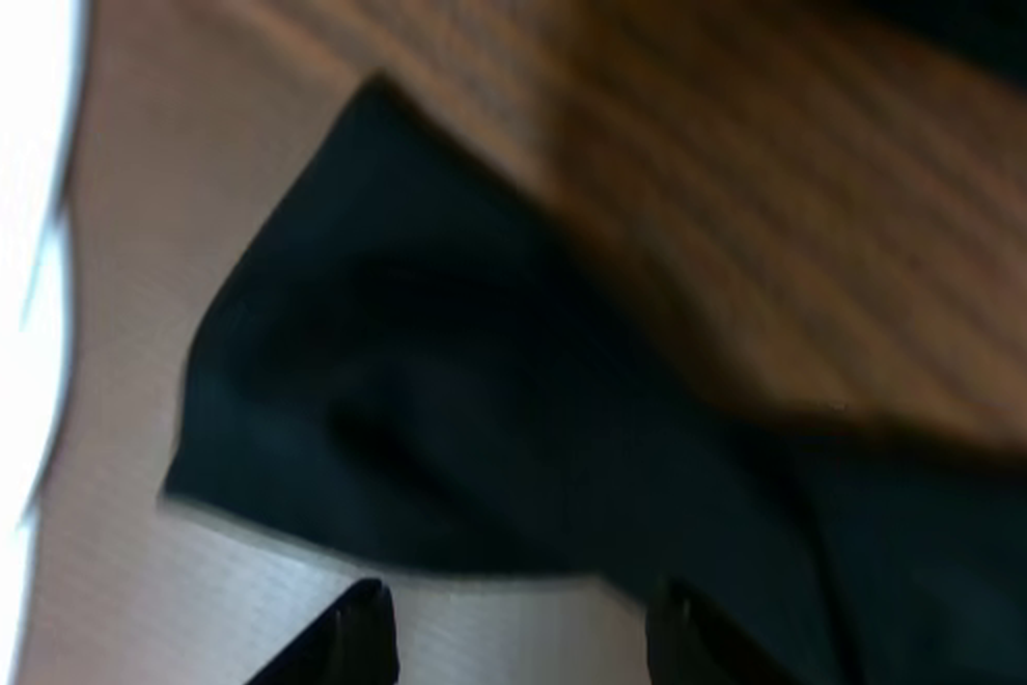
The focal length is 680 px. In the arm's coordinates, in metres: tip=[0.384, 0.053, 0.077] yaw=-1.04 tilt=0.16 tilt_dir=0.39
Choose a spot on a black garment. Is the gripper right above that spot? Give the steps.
Black garment: pixel (440, 422)
Spot straight below the gripper: (511, 408)
Gap right in the picture ~ -0.019 m
Gap up in the picture ~ -0.004 m
Picture right, in the arm's axes = (cos(yaw), sin(yaw)) = (cos(-1.04), sin(-1.04)) = (0.506, -0.862)
Picture up, in the arm's axes = (-sin(yaw), cos(yaw)) = (0.862, 0.506)
Move = gap right * picture right + gap up * picture up = -0.019 * (0.506, -0.862) + (-0.004) * (0.862, 0.506) = (-0.013, 0.014) m
New position = tip + move = (0.384, 0.053) + (-0.013, 0.014) = (0.371, 0.067) m
Length of the move = sqrt((-0.013)**2 + 0.014**2) = 0.019 m
Lined up (within 0.02 m)? 0.019 < 0.02, so yes
